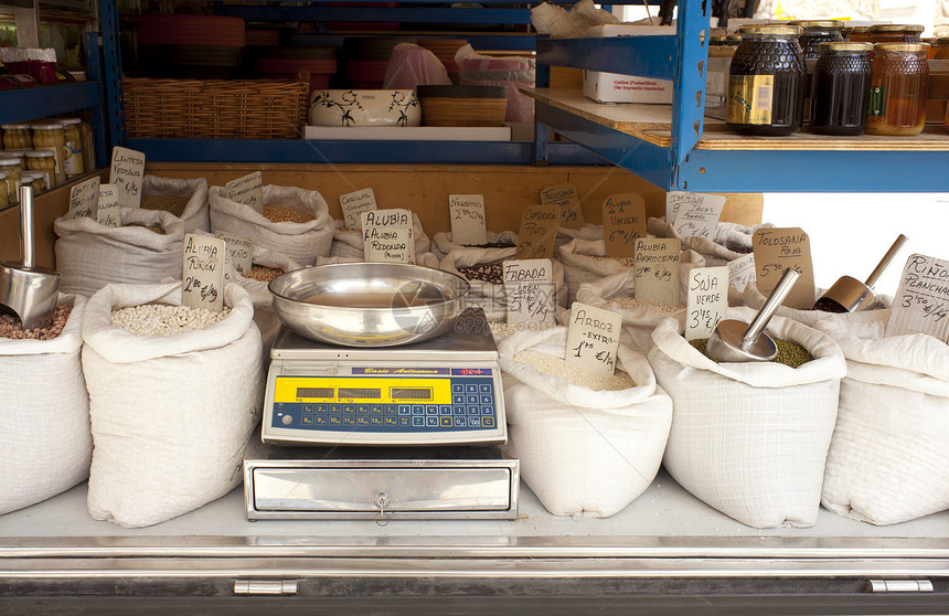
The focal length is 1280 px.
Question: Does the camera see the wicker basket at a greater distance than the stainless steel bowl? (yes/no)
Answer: yes

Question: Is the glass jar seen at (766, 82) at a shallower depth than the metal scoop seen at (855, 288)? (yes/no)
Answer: yes

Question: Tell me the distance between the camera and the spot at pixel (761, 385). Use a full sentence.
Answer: The spot at pixel (761, 385) appears at a camera distance of 1.91 m.

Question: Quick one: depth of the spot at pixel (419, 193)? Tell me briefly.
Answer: The depth of the spot at pixel (419, 193) is 3.21 m.

